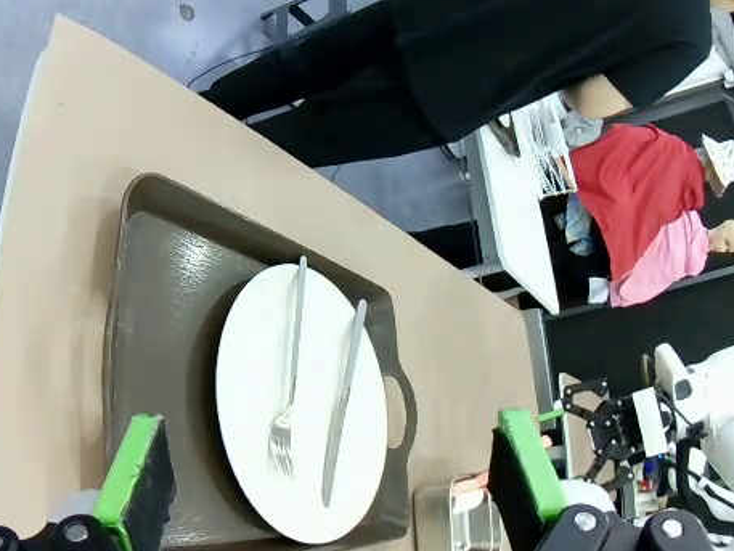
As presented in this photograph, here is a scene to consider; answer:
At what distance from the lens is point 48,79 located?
37.1 cm

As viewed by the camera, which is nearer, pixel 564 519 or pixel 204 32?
pixel 564 519

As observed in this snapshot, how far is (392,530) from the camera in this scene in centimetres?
58.1

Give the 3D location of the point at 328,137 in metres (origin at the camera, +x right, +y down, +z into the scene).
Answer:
(-0.080, -0.292, 1.209)

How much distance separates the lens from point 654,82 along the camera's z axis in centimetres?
99.1

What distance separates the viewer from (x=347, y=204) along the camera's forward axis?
2.349 ft

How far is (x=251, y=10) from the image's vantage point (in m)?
2.222

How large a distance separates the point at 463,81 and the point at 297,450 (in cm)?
81.3

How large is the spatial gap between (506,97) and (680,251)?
4.959ft

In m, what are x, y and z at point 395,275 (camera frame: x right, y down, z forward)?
(0.039, 0.000, 0.786)

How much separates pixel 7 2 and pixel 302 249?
51.00 inches

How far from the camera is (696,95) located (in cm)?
370.3

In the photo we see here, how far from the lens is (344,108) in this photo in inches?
46.14

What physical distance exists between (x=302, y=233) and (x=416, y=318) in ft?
0.842

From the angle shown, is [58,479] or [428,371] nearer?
[58,479]

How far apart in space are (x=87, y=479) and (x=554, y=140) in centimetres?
204.0

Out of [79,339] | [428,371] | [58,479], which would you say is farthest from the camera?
[428,371]

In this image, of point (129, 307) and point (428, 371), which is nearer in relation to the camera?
point (129, 307)

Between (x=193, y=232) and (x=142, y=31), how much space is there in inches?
58.90

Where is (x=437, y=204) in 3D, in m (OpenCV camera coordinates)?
(0.423, -0.419, 3.444)

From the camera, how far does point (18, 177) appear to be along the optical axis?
0.336 m

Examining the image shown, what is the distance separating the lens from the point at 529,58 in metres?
1.017

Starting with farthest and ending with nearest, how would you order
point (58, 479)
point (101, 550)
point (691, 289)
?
point (691, 289)
point (58, 479)
point (101, 550)
